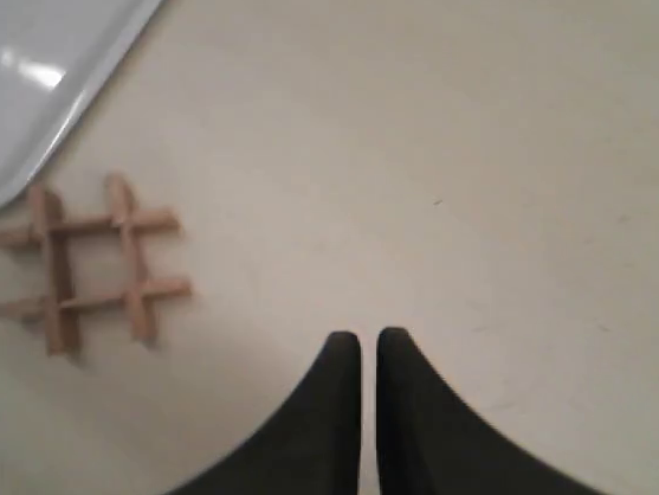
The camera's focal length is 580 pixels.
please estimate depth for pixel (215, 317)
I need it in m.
It's 0.274 meters away.
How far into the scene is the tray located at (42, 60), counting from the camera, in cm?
Close to 28.2 centimeters.
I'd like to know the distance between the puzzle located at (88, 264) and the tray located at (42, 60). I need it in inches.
About 4.0 inches.
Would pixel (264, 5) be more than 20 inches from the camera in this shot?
no
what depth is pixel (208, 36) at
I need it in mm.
Around 299 millimeters.
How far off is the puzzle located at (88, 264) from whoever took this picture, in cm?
Approximately 26.9 centimeters.
